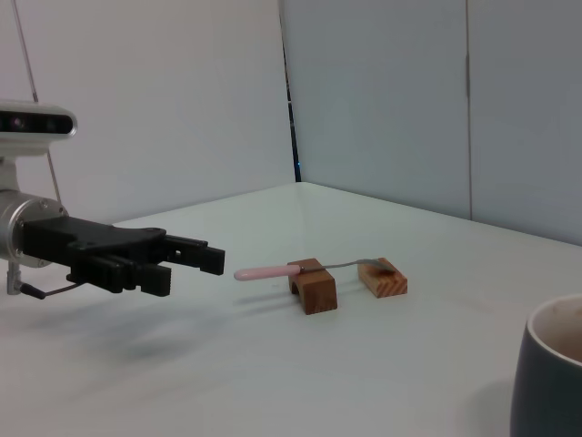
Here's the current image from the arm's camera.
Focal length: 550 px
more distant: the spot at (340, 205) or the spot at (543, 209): the spot at (340, 205)
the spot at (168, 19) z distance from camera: 84.7 centimetres
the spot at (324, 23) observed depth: 85.0 centimetres
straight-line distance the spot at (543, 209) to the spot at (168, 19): 60.0 centimetres
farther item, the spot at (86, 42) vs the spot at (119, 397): the spot at (86, 42)
